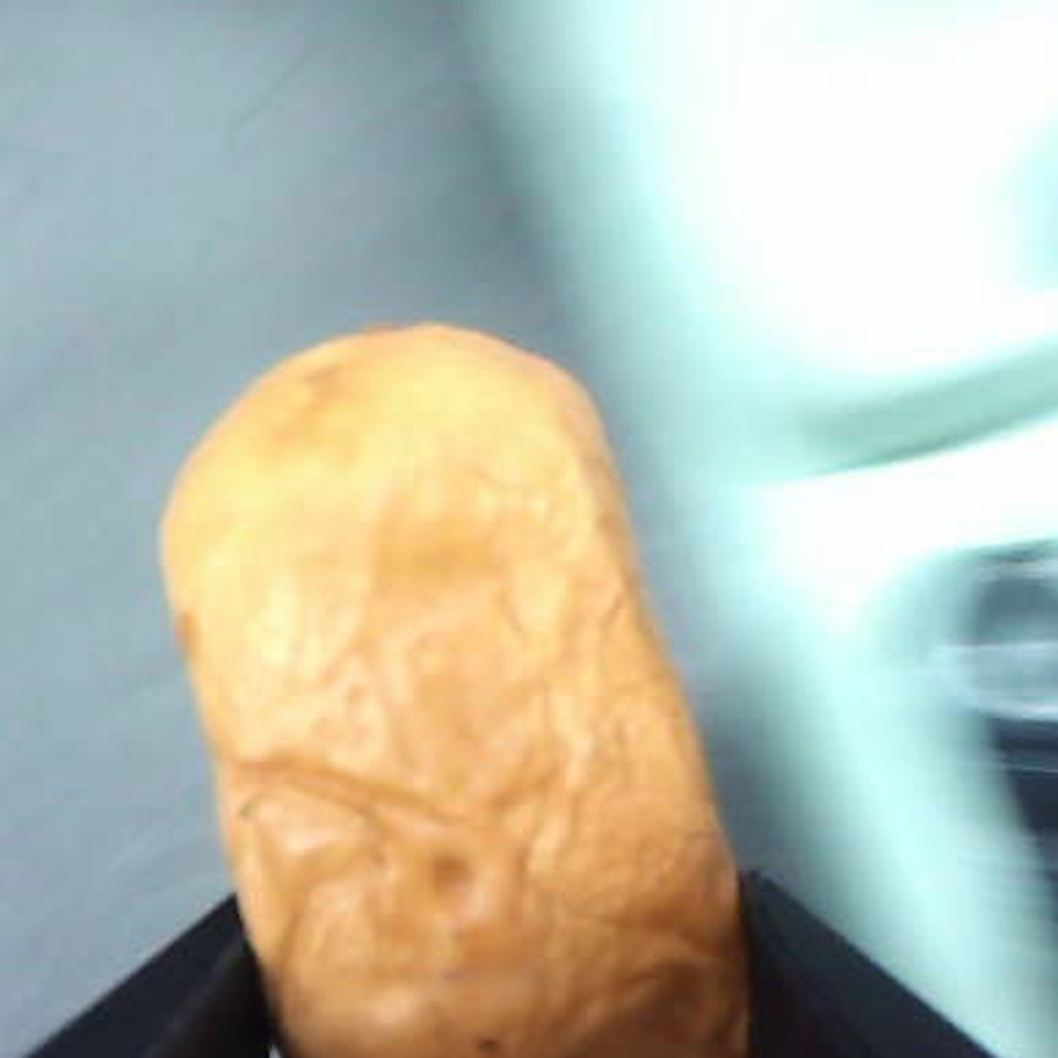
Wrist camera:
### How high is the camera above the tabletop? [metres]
0.285

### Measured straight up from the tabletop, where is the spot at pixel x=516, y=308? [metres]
0.000

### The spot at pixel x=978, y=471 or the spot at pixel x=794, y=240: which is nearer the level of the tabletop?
spot at pixel x=978, y=471

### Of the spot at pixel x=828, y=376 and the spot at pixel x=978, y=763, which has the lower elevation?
spot at pixel x=978, y=763

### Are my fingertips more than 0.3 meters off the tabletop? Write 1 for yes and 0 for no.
0

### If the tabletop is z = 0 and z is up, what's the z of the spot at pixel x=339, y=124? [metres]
0.000

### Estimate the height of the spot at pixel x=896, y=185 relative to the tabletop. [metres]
0.095

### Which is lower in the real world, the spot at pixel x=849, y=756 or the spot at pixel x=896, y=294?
spot at pixel x=849, y=756

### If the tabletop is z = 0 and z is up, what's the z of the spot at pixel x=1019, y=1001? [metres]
0.058

